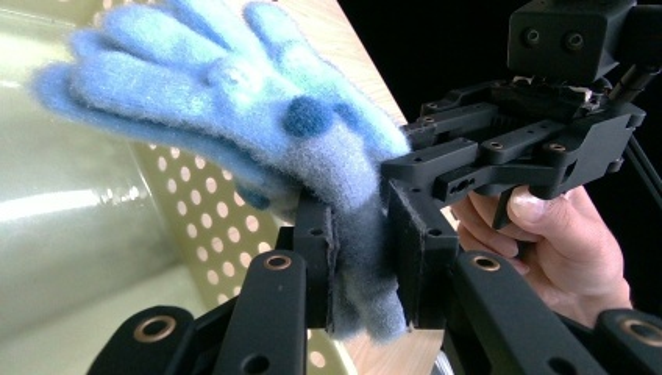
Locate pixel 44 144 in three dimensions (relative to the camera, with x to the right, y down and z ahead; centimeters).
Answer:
(-15.5, -2.3, 18.2)

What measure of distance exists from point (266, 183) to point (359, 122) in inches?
1.30

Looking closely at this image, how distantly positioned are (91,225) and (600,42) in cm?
26.2

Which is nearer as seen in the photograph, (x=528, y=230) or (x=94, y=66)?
(x=94, y=66)

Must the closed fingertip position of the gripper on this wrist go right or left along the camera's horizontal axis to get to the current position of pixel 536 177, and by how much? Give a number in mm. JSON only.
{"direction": "right", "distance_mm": 69}

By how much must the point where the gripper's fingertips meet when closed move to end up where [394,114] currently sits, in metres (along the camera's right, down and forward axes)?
(0.106, -0.141, 0.509)

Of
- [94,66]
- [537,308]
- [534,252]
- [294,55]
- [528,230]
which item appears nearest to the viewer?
[537,308]

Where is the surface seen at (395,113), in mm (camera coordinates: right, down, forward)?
(121, -140, 638)

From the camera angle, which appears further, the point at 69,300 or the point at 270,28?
the point at 69,300

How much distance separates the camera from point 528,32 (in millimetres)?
166

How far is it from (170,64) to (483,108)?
14.5 cm

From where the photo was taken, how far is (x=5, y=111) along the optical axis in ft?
0.577

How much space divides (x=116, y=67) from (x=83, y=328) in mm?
145

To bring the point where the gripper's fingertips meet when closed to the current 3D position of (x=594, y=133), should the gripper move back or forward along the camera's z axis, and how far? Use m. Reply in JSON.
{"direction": "forward", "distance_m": 0.021}

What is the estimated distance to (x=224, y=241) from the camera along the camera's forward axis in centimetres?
18.9

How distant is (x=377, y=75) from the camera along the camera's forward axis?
25.41 inches

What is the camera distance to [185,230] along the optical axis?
0.204 metres

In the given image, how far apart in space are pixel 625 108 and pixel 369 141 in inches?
5.09

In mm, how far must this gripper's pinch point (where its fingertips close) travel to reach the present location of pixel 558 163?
79

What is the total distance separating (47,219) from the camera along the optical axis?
6.67 inches

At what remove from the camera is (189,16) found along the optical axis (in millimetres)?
92

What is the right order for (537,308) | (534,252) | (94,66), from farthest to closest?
(534,252) → (94,66) → (537,308)

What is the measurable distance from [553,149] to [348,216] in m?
0.094

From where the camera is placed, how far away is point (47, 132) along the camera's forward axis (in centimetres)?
18.6

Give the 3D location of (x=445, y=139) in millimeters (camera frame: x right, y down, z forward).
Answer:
(55, -23, 162)

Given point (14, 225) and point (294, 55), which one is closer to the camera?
point (294, 55)

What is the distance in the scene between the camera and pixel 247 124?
0.084 m
